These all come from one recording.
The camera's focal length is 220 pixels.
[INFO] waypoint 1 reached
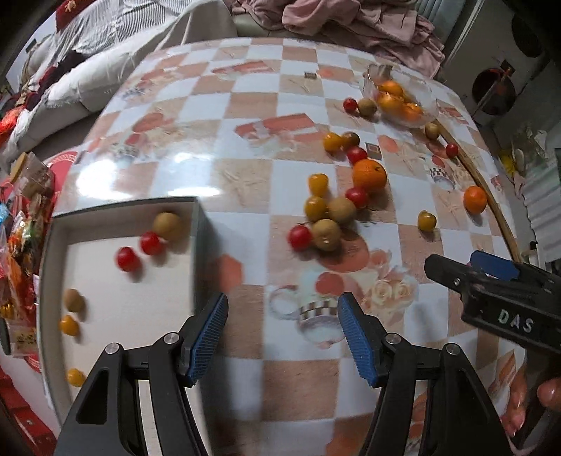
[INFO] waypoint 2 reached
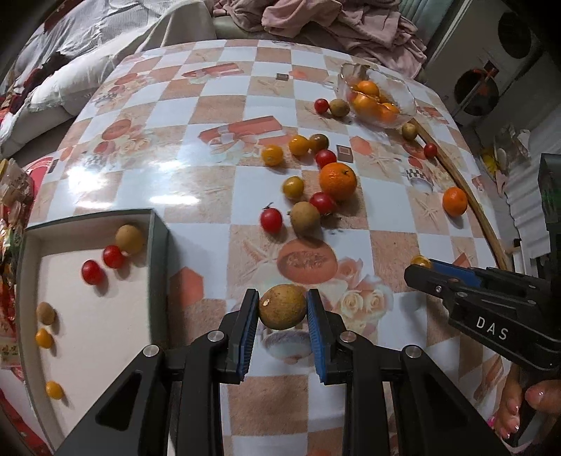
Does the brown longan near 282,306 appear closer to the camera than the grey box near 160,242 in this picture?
Yes
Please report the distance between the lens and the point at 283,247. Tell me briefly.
The point at 283,247 sits 18.3cm from the camera.
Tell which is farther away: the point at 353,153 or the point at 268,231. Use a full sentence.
As for the point at 353,153 and the point at 268,231, the farther away is the point at 353,153.
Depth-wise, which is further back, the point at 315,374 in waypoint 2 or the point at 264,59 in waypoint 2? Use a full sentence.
Between the point at 315,374 in waypoint 2 and the point at 264,59 in waypoint 2, the object deeper in the scene is the point at 264,59 in waypoint 2.
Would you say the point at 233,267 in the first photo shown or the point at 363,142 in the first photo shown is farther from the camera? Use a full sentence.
Of the point at 233,267 in the first photo shown and the point at 363,142 in the first photo shown, the more remote from the camera is the point at 363,142 in the first photo shown.
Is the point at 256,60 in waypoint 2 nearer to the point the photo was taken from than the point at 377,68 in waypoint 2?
Yes
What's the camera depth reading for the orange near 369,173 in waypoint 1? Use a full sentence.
In camera coordinates, the orange near 369,173 in waypoint 1 has a depth of 18.5cm.
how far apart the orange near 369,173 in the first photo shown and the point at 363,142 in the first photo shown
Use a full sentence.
Measured point to point, the orange near 369,173 in the first photo shown and the point at 363,142 in the first photo shown are 7.6cm apart.
